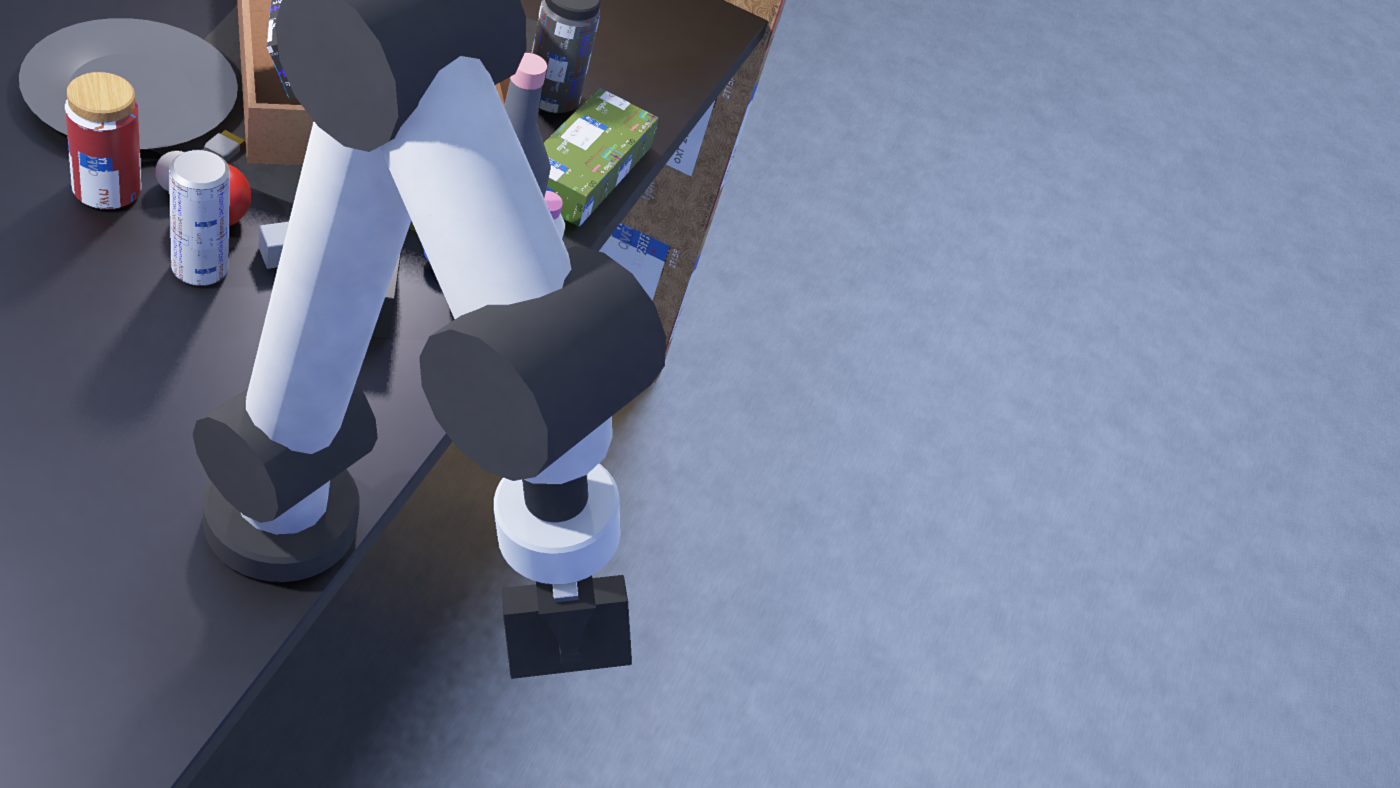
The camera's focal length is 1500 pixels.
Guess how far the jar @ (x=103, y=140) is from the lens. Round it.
1.4 meters
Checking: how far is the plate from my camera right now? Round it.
1.7 meters
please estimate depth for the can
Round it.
1.4 meters
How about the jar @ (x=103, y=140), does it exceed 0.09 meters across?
no
